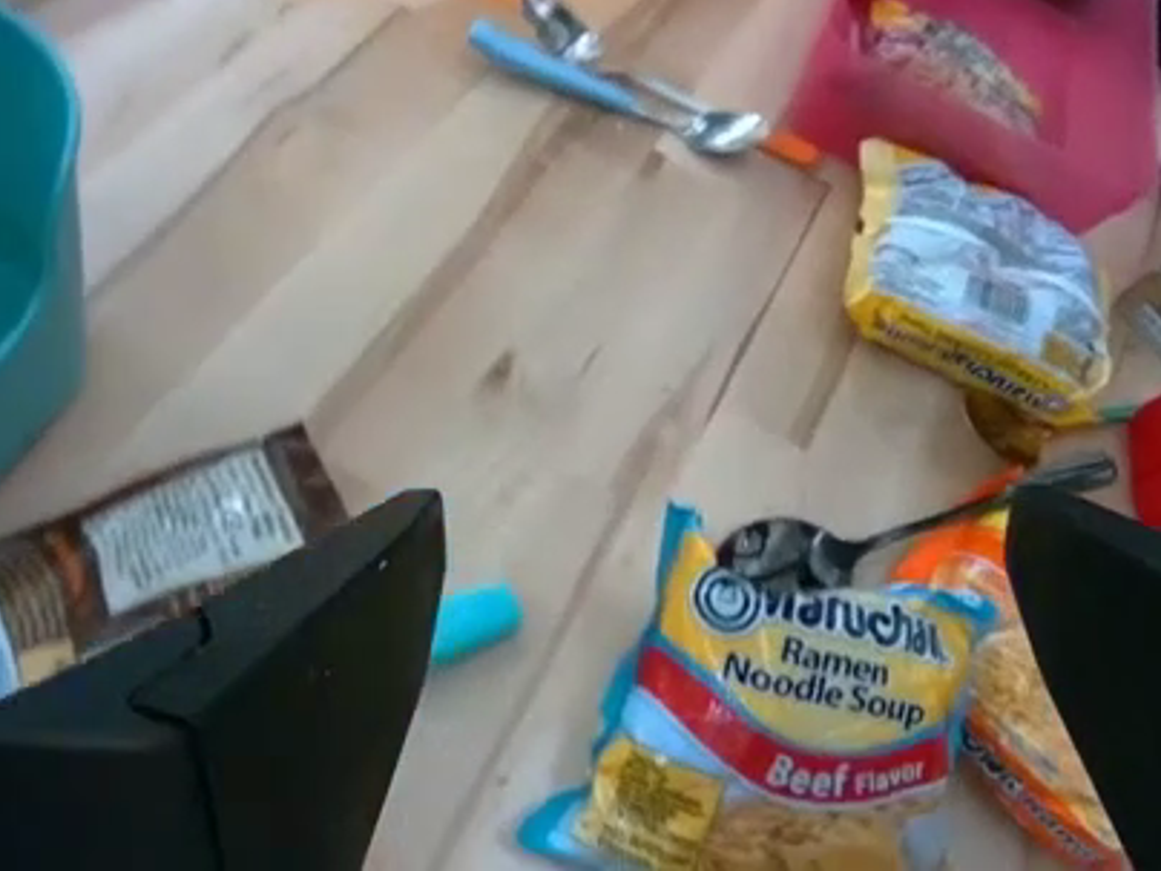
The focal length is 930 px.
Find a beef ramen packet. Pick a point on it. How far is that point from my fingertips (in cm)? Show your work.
Where the fingertips would meet: pixel (732, 525), depth ~ 11.0 cm
Beef ramen packet: pixel (774, 751), depth ~ 27.7 cm
Forward = object depth - fingertip depth = 27.7 - 11.0 = 16.7 cm
Right of the fingertips ~ 2.8 cm
Down from the fingertips ~ 9.7 cm
Total distance = sqrt(forward**2 + right**2 + down**2) = sqrt(16.7**2 + 2.8**2 + 9.7**2) = 19.5 cm
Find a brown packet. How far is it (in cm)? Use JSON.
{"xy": [27, 602], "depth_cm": 26.6}
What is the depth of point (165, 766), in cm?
5.6
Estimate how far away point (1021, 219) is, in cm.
45.6
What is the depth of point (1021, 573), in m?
0.10
